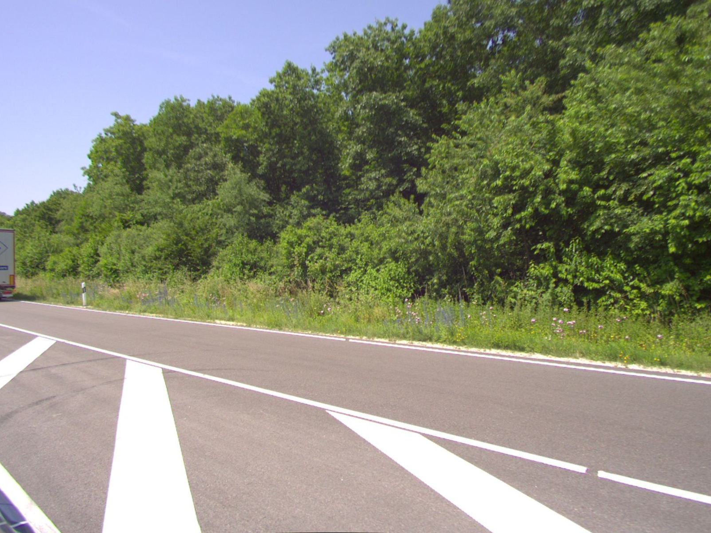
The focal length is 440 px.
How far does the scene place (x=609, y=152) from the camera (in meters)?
12.0

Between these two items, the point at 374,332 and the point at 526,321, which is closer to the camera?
the point at 526,321

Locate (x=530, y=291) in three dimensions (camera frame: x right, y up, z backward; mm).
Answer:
(4754, -669, -12346)

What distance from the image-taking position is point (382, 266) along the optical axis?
53.9 feet

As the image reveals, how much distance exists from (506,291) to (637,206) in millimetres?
3980

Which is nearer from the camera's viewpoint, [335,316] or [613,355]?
[613,355]

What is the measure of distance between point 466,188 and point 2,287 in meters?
24.3

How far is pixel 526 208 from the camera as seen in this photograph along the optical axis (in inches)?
487

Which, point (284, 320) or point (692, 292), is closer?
point (692, 292)

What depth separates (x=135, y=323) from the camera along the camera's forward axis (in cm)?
1326

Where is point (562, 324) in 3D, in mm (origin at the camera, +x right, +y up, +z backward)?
(4334, -1177, -9535)

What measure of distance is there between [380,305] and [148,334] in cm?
625

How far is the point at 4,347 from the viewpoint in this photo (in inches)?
345

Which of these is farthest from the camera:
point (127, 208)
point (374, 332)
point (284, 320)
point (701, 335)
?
point (127, 208)

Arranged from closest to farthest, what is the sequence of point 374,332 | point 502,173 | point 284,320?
point 374,332
point 502,173
point 284,320

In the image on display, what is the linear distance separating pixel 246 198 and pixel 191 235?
17.1 feet

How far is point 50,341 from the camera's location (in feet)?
31.4

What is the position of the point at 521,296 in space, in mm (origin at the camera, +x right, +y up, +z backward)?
(4395, -788, -12000)

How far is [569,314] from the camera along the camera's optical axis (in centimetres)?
981

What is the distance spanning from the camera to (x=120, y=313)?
57.6ft

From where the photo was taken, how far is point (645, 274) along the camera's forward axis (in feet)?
35.2

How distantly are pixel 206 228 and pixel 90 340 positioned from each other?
16.7 metres

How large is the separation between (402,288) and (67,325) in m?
10.4
